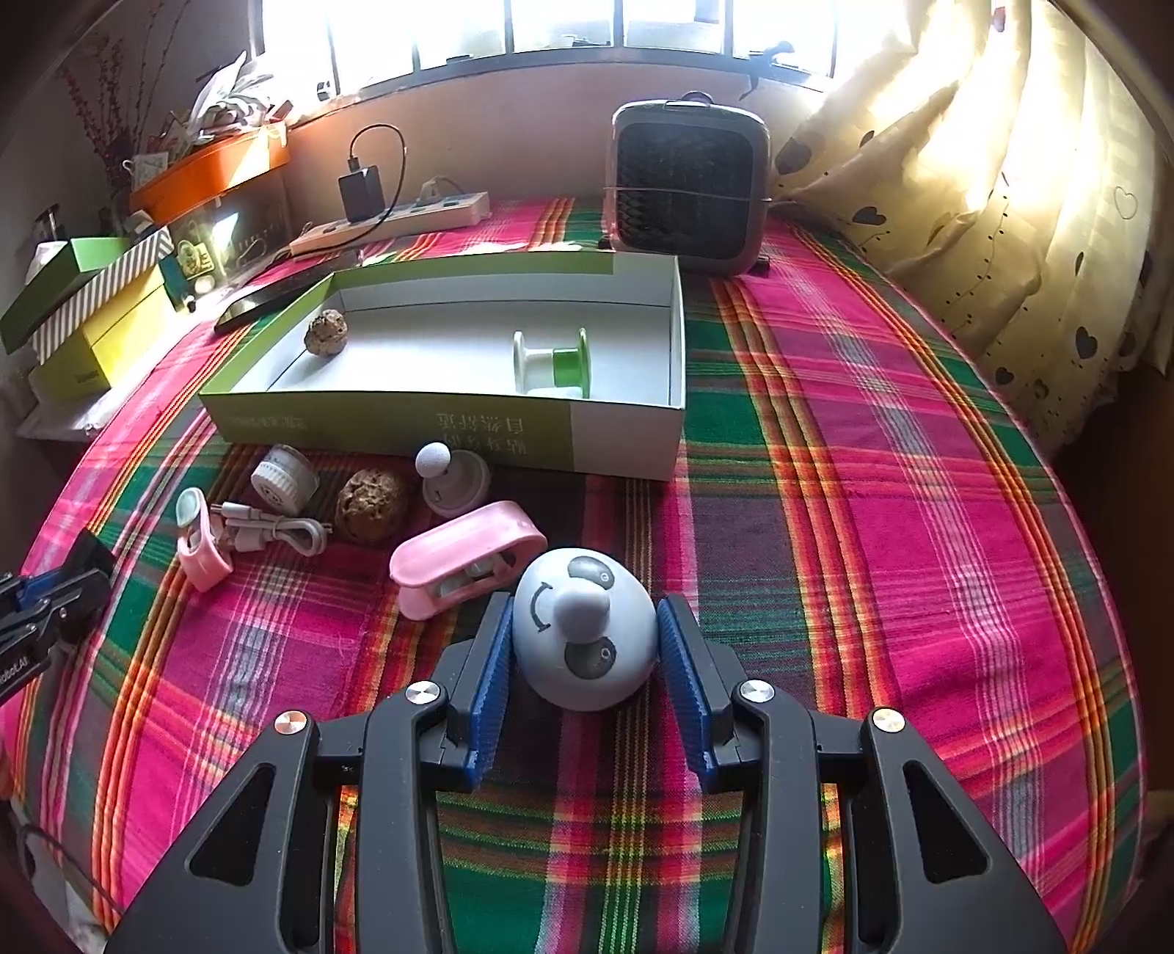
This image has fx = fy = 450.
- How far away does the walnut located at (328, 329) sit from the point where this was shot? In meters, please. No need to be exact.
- 0.22 meters
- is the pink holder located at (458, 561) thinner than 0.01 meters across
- no
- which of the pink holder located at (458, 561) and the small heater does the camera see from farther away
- the small heater
